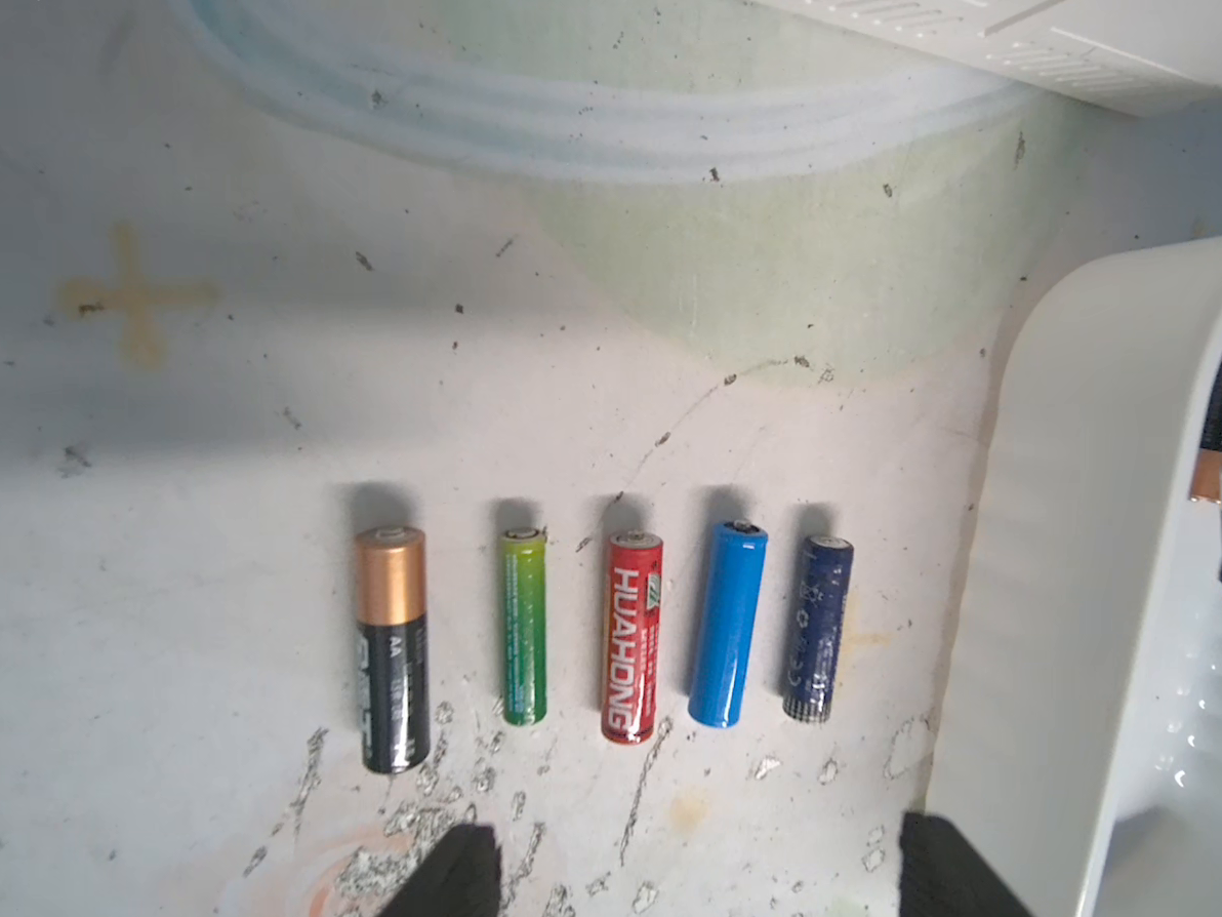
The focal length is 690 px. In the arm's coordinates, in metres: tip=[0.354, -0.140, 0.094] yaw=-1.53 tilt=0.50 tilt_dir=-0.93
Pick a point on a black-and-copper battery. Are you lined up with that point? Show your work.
Black-and-copper battery: pixel (394, 688)
Spot straight below the gripper: (564, 590)
Error right in the image ≈ -0.038 m
Error up in the image ≈ -0.008 m
Image right, in the arm's axes = (cos(yaw), sin(yaw)) = (cos(-1.53), sin(-1.53)) = (0.041, -0.999)
Image up, in the arm's axes = (-sin(yaw), cos(yaw)) = (0.999, 0.041)
Move = error right × image right + error up × image up = -0.038 × (0.041, -0.999) + (-0.008) × (0.999, 0.041) = (-0.010, 0.038) m
Target = tip + move = (0.354, -0.140) + (-0.010, 0.038) = (0.344, -0.102) m
Distance to move = √((-0.010)² + 0.038²) = 0.039 m
Lined up (within 0.02 m)? 0.039 ≥ 0.02, so no
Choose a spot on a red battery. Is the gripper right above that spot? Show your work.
Red battery: pixel (633, 594)
Spot straight below the gripper: (564, 590)
Error right in the image ≈ 0.014 m
Error up in the image ≈ 0.002 m
Image right, in the arm's axes = (cos(yaw), sin(yaw)) = (cos(-1.53), sin(-1.53)) = (0.041, -0.999)
Image up, in the arm's axes = (-sin(yaw), cos(yaw)) = (0.999, 0.041)
Move = error right × image right + error up × image up = 0.014 × (0.041, -0.999) + 0.002 × (0.999, 0.041) = (0.003, -0.014) m
Target = tip + move = (0.354, -0.140) + (0.003, -0.014) = (0.357, -0.154) m
Distance to move = √(0.003² + (-0.014)²) = 0.014 m
Lined up (within 0.02 m)? 0.014 < 0.02, so yes
